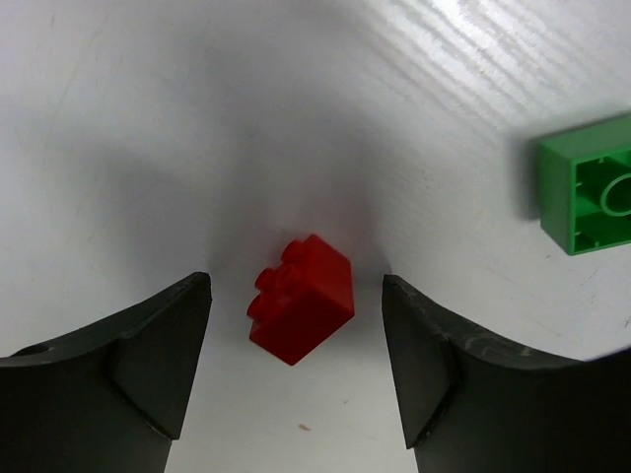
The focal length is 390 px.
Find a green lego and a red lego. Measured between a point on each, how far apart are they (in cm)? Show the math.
Green lego: pixel (584, 165), depth ≈ 11.1 cm
Red lego: pixel (303, 303), depth ≈ 12.1 cm
Difference in the image plane ≈ 9.2 cm
Depth difference = 12.1 − 11.1 = 1.0 cm
Distance = √(difference in the image plane² + depth difference²) = √(9.2² + 1.0²) = 9.3 cm
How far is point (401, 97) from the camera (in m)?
0.12
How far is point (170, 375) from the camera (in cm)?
10.8
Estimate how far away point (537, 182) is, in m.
0.13
